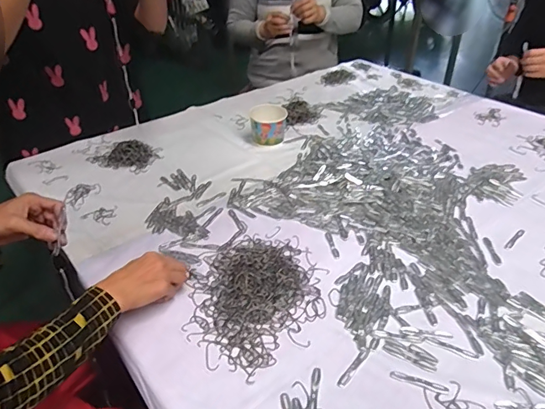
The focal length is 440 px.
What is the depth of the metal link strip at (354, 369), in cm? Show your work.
Opposite edges: (367, 348), (339, 386)
Actual span ≈ 6.1 cm
Span in the image = √((367 − 339)² + (386 − 348)²) = 47 px
Distance = focal length × actual span ÷ span in the image = 440 × 6.1 ÷ 47 = 57.1 cm
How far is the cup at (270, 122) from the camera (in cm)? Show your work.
Opposite edges: (268, 103), (269, 146)
Actual span ≈ 10.3 cm
Span in the image = √((269 − 268)² + (146 − 103)²) = 43 px
Distance = focal length × actual span ÷ span in the image = 440 × 10.3 ÷ 43 = 105.4 cm
